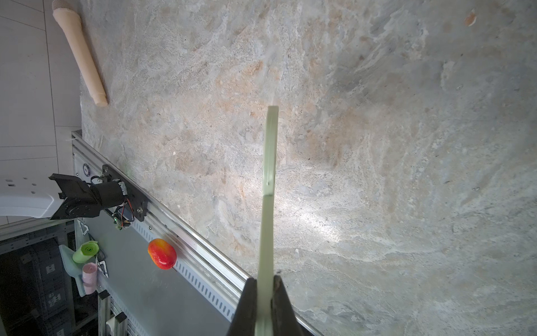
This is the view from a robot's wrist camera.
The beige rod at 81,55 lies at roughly 46.5 cm from the camera.
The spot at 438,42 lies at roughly 18.4 cm from the camera.
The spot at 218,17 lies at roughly 29.4 cm from the camera.
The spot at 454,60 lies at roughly 18.2 cm from the camera.
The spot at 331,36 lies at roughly 22.6 cm from the camera.
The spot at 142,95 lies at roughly 41.7 cm from the camera.
